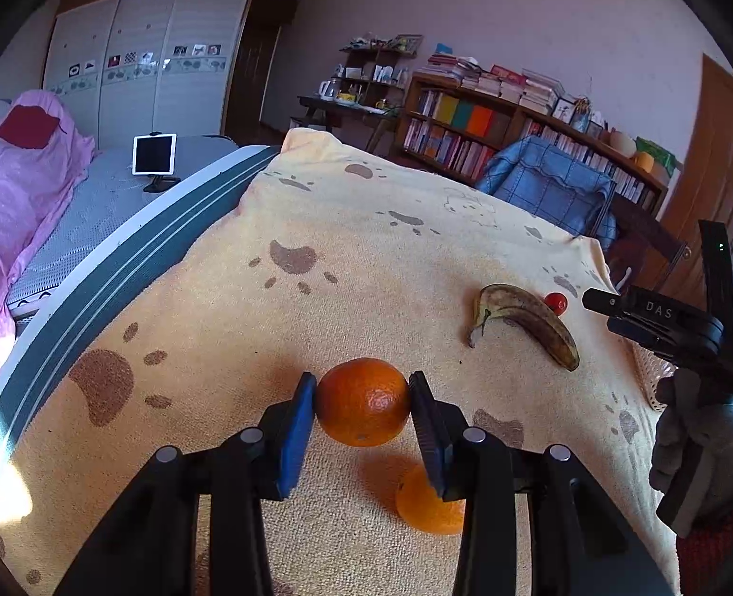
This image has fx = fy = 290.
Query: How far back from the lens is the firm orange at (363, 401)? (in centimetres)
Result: about 9.9 cm
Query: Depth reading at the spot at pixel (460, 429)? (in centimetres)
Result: about 7.7 cm
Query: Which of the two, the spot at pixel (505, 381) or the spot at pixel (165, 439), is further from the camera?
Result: the spot at pixel (505, 381)
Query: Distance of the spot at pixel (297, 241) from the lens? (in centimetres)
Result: about 24.9 cm
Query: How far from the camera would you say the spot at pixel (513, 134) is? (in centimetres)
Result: about 118.1 cm
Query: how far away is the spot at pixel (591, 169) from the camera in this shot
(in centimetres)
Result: about 82.4 cm
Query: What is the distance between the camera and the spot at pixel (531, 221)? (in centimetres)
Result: about 49.0 cm
